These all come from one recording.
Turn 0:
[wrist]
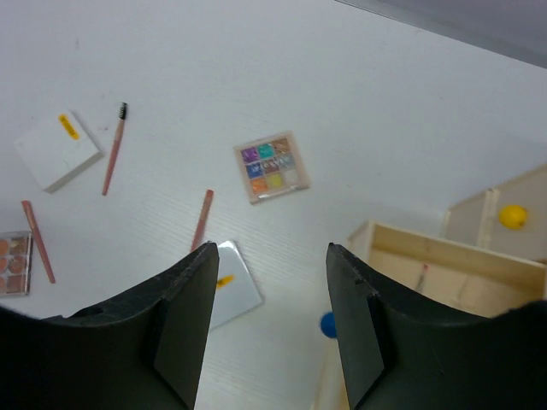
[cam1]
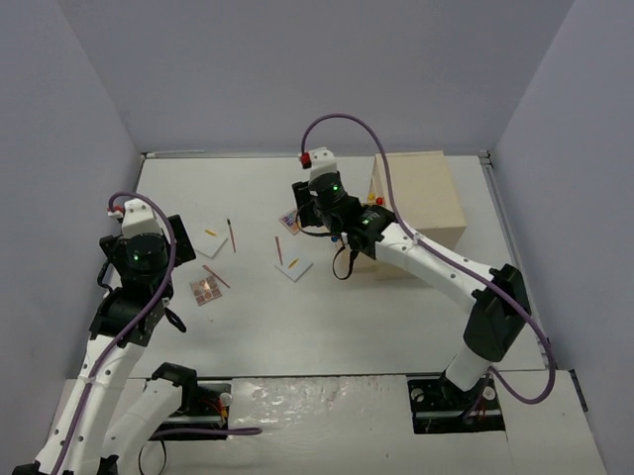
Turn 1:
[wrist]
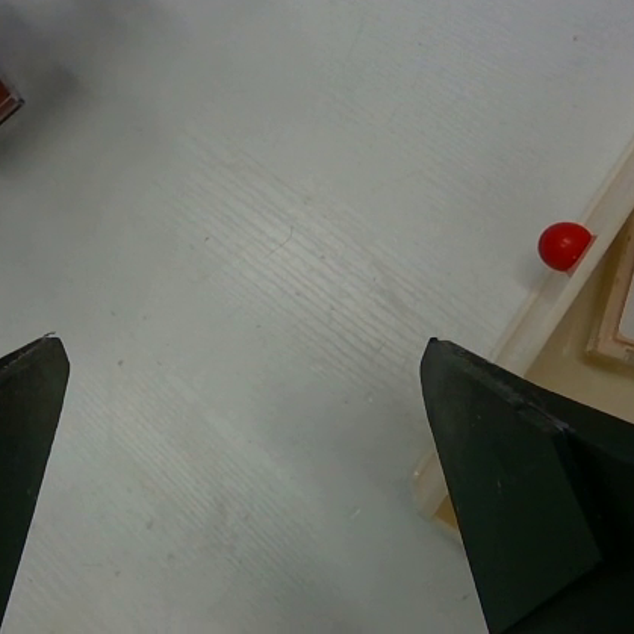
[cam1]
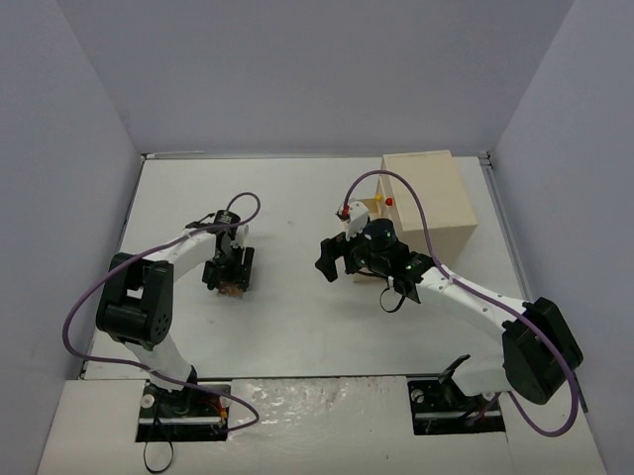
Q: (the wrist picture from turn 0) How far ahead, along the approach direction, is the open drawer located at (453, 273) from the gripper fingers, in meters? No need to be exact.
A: Approximately 0.06m.
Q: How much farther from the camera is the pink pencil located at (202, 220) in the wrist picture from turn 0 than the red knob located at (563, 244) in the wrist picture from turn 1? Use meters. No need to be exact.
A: 0.16m.
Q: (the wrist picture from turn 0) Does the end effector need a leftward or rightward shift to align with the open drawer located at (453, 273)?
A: Right.
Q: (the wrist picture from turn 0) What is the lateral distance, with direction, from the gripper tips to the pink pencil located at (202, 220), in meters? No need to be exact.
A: 0.08m to the left.
